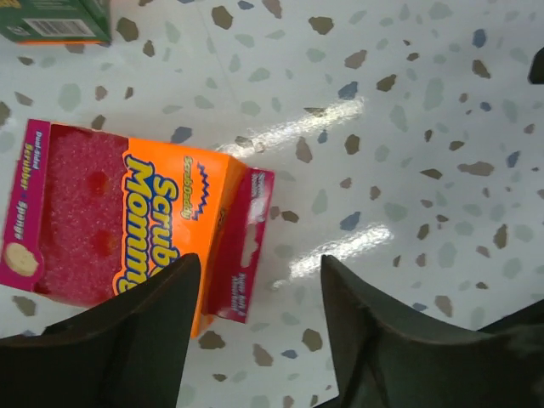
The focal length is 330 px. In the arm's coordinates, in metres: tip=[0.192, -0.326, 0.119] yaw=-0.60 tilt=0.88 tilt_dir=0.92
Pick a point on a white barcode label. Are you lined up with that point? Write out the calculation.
White barcode label: at (53, 27)
Spot straight below the gripper: (257, 249)
Error right in the picture ~ -0.137 m
Error up in the picture ~ 0.147 m
Picture right, in the arm's axes = (cos(yaw), sin(yaw)) = (cos(-0.60), sin(-0.60)) = (0.825, -0.565)
Picture up, in the arm's axes = (-sin(yaw), cos(yaw)) = (0.565, 0.825)
Move = error right * picture right + error up * picture up = -0.137 * (0.825, -0.565) + 0.147 * (0.565, 0.825) = (-0.030, 0.199) m
New position = tip + move = (0.192, -0.326) + (-0.030, 0.199) = (0.162, -0.127) m
Distance to move = sqrt((-0.030)**2 + 0.199**2) = 0.201 m
Lined up (within 0.02 m)? 0.201 >= 0.02, so no
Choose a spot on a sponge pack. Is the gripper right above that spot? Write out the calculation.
Sponge pack: at (106, 208)
Spot straight below the gripper: (257, 249)
Error right in the picture ~ -0.089 m
Error up in the picture ~ 0.025 m
Picture right, in the arm's axes = (cos(yaw), sin(yaw)) = (cos(-0.60), sin(-0.60)) = (0.825, -0.565)
Picture up, in the arm's axes = (-sin(yaw), cos(yaw)) = (0.565, 0.825)
Move = error right * picture right + error up * picture up = -0.089 * (0.825, -0.565) + 0.025 * (0.565, 0.825) = (-0.059, 0.071) m
New position = tip + move = (0.192, -0.326) + (-0.059, 0.071) = (0.133, -0.255) m
Distance to move = sqrt((-0.059)**2 + 0.071**2) = 0.092 m
Lined up (within 0.02 m)? 0.092 >= 0.02, so no
